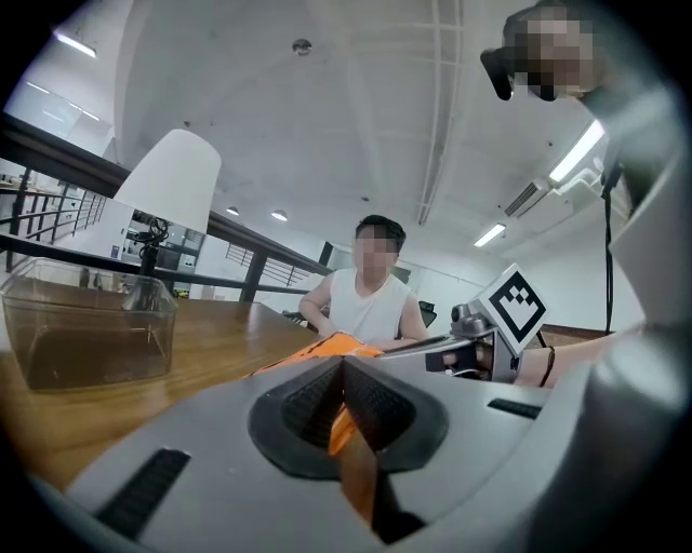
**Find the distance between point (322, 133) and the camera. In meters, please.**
The scene depth at point (322, 133) is 2.37m.

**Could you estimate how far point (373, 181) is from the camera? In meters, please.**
Seen from the camera, point (373, 181) lies at a depth of 3.38m.

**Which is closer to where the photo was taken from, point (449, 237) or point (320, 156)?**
For point (449, 237) versus point (320, 156), closer to the camera is point (320, 156).

